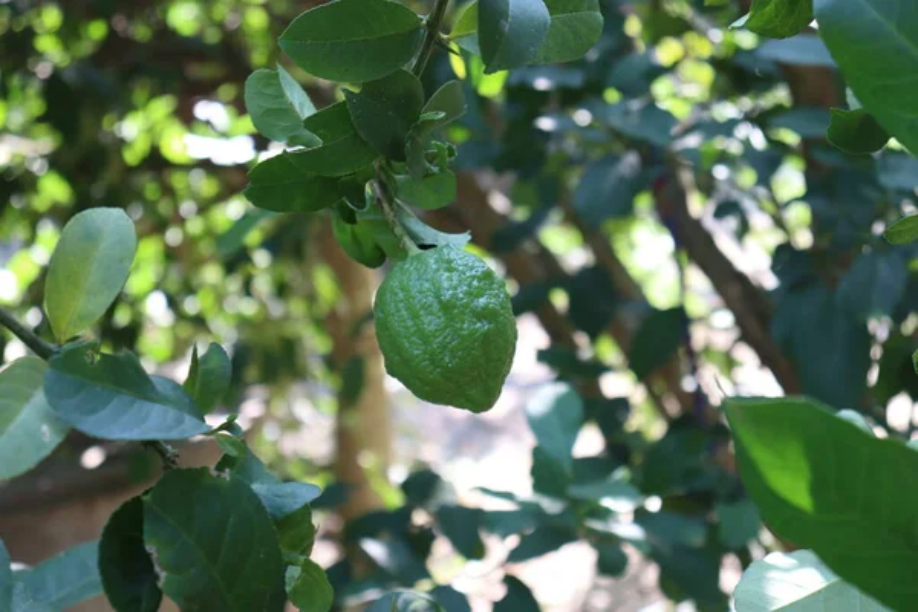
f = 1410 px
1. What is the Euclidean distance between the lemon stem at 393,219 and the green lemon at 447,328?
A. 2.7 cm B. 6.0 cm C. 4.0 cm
B
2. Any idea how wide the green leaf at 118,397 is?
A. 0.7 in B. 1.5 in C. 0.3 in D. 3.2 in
B
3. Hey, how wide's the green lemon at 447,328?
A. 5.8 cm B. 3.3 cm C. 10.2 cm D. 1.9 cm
A
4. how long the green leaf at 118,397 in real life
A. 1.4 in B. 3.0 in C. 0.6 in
B
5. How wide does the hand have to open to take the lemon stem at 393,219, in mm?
5 mm.
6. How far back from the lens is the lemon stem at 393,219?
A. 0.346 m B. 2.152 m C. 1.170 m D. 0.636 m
D
